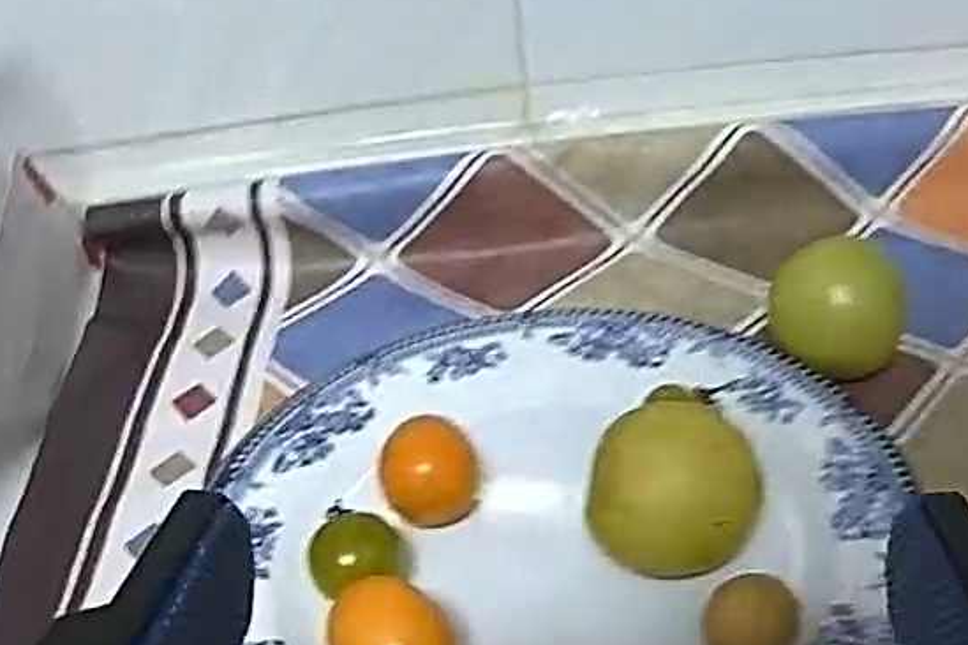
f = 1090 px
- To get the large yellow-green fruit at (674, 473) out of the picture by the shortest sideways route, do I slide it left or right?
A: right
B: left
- A
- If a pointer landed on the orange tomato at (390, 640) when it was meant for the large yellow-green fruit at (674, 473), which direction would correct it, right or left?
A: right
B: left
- A
